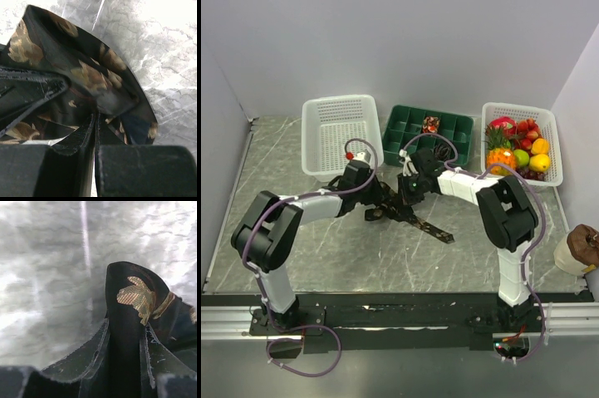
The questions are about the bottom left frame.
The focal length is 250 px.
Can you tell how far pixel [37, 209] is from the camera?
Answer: The camera is 0.160 metres from pixel [37, 209].
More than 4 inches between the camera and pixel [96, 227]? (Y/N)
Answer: Y
